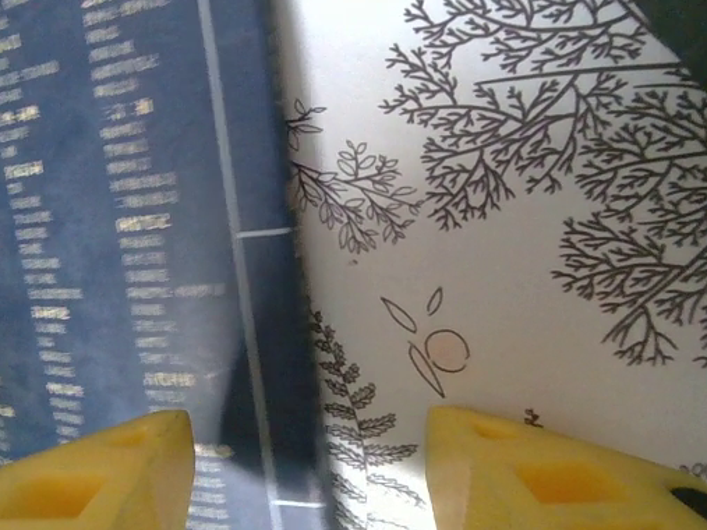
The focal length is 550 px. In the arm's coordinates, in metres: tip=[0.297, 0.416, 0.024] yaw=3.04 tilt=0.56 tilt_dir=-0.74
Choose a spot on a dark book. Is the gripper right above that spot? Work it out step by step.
Dark book: at (73, 225)
Spot straight below the gripper: (319, 422)
Offset right in the picture ≈ -0.051 m
Offset up in the picture ≈ 0.035 m
Picture right, in the arm's axes = (cos(yaw), sin(yaw)) = (cos(3.04), sin(3.04)) = (-0.995, 0.101)
Picture up, in the arm's axes = (-sin(yaw), cos(yaw)) = (-0.101, -0.995)
Move = offset right × picture right + offset up × picture up = -0.051 × (-0.995, 0.101) + 0.035 × (-0.101, -0.995) = (0.047, -0.040) m
Goal = tip + move = (0.297, 0.416) + (0.047, -0.040) = (0.344, 0.376) m
Length of the move = √(0.047² + (-0.040)²) = 0.062 m
Lined up (within 0.02 m)? 0.062 ≥ 0.02, so no
